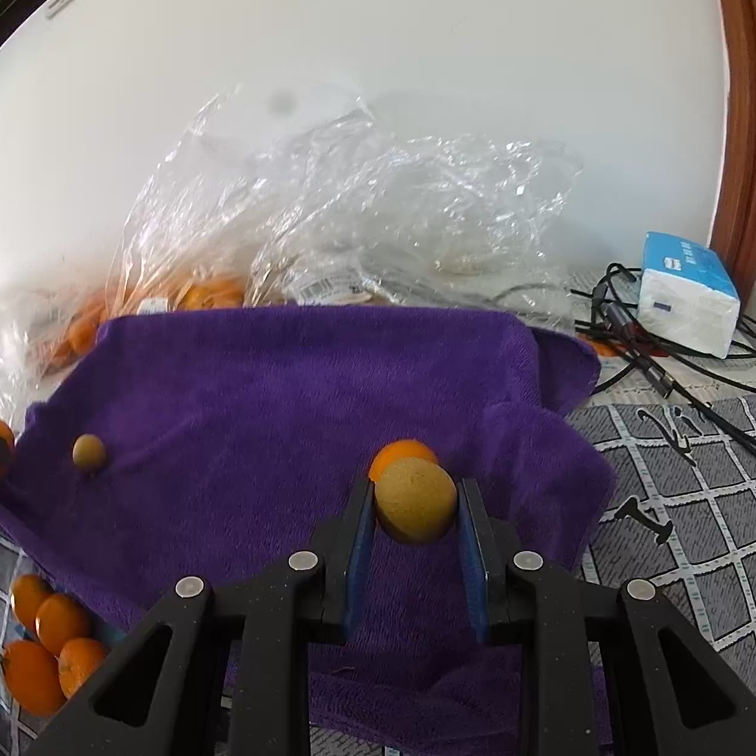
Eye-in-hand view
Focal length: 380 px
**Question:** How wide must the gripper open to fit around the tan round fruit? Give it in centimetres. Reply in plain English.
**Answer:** It measures about 2.3 centimetres.

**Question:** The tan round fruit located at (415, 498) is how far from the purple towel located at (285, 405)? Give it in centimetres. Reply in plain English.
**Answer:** About 13.8 centimetres apart.

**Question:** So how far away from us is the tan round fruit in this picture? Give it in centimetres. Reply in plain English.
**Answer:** Somewhere near 10.1 centimetres.

